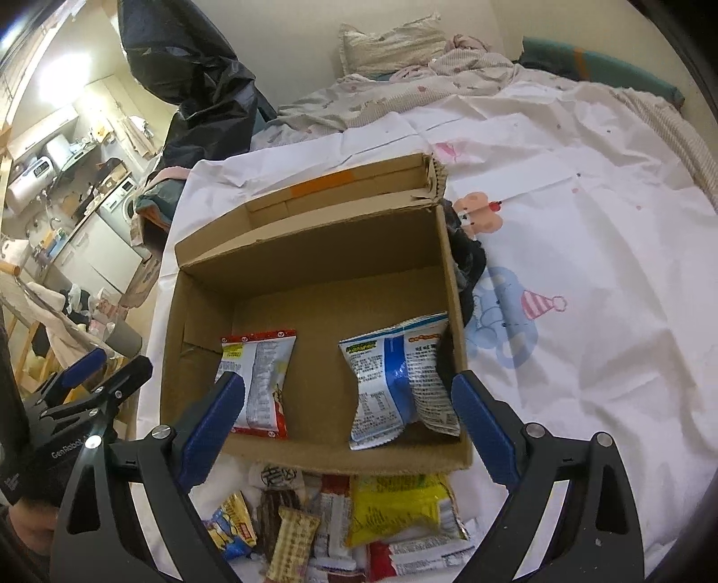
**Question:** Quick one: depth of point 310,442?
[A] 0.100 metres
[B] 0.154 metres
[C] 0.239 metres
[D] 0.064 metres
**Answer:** C

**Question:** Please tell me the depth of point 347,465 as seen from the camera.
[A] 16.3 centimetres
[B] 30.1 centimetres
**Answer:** A

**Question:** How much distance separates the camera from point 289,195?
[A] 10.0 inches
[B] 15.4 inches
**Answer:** B

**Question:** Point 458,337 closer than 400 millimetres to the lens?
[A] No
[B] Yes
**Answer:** B

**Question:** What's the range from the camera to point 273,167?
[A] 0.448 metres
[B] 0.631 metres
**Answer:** B

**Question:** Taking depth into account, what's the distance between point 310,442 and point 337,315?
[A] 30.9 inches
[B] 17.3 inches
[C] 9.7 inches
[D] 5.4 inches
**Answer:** D

